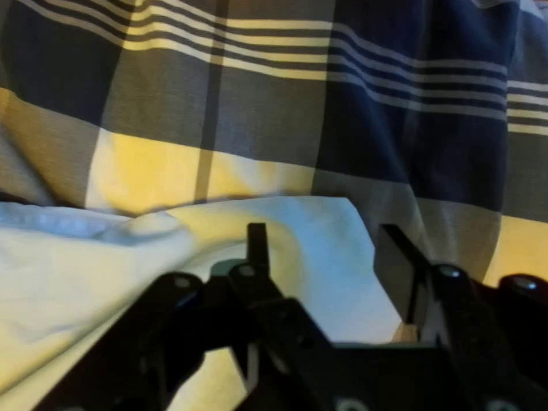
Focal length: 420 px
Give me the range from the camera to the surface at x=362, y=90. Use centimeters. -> 29.1 centimeters
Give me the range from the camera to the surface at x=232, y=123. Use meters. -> 0.289 meters
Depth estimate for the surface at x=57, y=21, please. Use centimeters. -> 27.6 centimeters
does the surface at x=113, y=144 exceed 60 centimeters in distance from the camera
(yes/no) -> no
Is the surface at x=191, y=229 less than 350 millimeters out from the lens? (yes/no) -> yes
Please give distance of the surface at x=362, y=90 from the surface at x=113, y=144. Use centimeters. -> 17.3 centimeters
